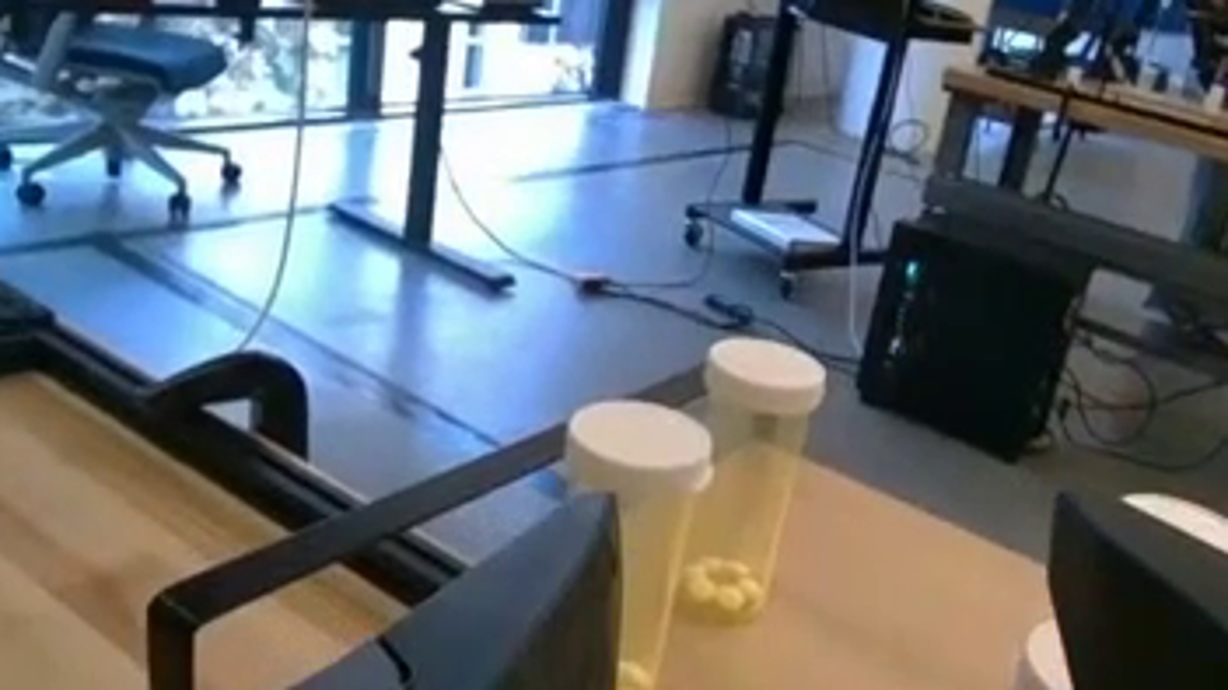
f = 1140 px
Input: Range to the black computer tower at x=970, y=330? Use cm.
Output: 274.3cm
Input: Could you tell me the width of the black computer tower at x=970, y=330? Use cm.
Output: 46.5cm
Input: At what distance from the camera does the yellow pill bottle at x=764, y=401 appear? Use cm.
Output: 24.6cm
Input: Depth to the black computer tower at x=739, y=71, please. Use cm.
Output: 531.2cm
